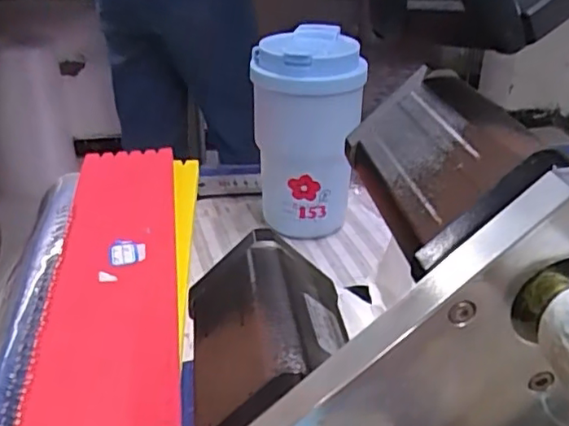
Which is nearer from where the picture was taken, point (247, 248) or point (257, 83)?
point (247, 248)

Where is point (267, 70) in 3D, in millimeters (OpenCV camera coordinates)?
(-12, -102, 435)

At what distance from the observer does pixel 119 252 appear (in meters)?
0.420

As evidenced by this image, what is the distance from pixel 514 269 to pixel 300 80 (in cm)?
32.0

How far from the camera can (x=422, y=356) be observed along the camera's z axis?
128 mm

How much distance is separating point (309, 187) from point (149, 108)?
2.937 ft

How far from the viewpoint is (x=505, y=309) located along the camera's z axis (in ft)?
0.414

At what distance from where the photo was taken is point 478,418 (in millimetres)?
140

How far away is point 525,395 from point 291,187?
0.343 meters

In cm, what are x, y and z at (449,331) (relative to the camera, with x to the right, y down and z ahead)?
(3.4, 2.5, 12.6)

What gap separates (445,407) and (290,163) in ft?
1.106

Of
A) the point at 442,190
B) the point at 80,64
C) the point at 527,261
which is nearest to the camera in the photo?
the point at 527,261

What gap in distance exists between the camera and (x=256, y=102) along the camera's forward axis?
43.9 centimetres

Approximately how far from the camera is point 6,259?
62.83 inches

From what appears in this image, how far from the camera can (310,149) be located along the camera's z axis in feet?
1.493

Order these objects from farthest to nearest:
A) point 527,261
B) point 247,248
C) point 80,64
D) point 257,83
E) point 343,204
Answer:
point 80,64 > point 343,204 > point 257,83 > point 247,248 > point 527,261

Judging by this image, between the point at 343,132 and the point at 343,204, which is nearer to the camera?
the point at 343,132

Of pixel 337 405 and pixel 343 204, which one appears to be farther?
pixel 343 204

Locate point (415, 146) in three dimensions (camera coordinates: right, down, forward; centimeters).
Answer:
(3.5, -1.8, 16.4)

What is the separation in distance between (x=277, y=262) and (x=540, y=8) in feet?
0.346

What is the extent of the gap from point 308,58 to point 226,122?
90.6cm

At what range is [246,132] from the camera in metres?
1.318

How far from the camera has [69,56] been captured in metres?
1.873
